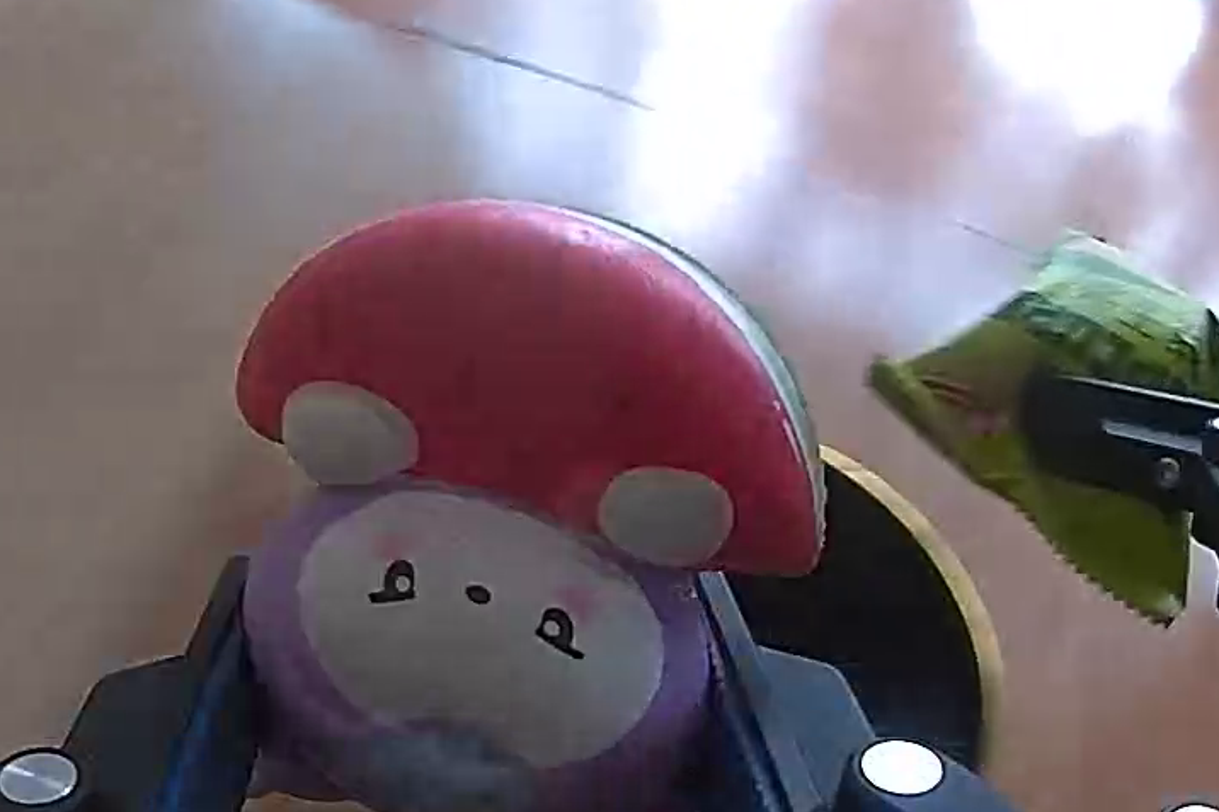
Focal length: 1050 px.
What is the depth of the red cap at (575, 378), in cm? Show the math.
True size ≈ 5.1 cm
Edges: (268, 304), (811, 435)
Apparent size = sqrt((811 - 268)^2 + (435 - 304)^2) = 559 px
Distance = focal length * true size / apparent size = 1050 * 5.1 / 559 = 9.6 cm
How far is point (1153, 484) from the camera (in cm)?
14.1
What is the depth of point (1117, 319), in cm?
16.8
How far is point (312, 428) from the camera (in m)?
0.095
